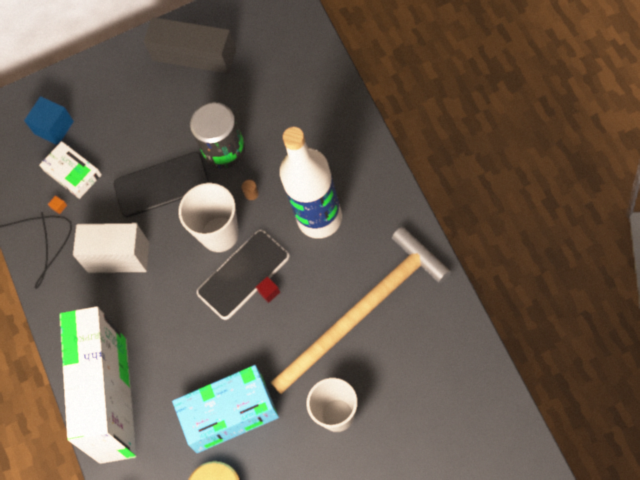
camera to the box at [70, 170] distance pls
A. 7 ft
B. 3 ft
=> A.
Camera-to-hammer range?
A. 5 ft
B. 3 ft
C. 2 ft
D. 7 ft
=> D.
Let me know the depth of the phone at [242, 274].
A. 25 ft
B. 7 ft
C. 13 ft
=> B.
check: width of the box at [70, 170] < 0.4 ft?
A. Yes
B. No
=> A.
